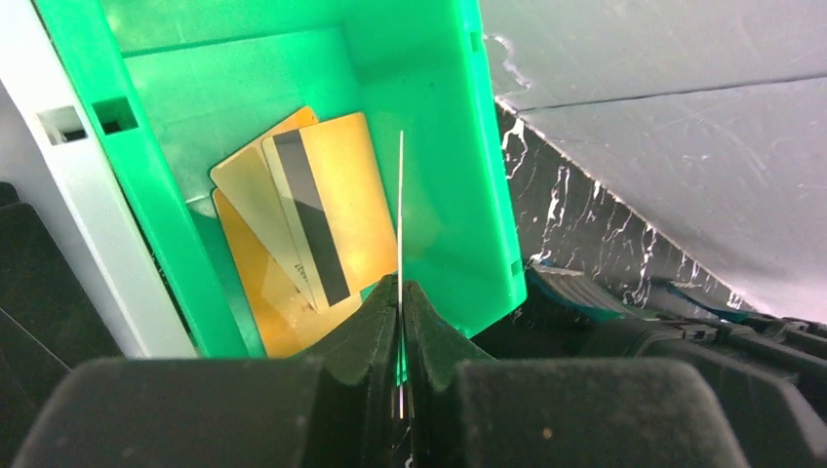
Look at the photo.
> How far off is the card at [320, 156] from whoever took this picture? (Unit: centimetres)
about 18.9 cm
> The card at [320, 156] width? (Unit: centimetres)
about 4.9 cm
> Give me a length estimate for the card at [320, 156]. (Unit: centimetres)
about 7.9 cm
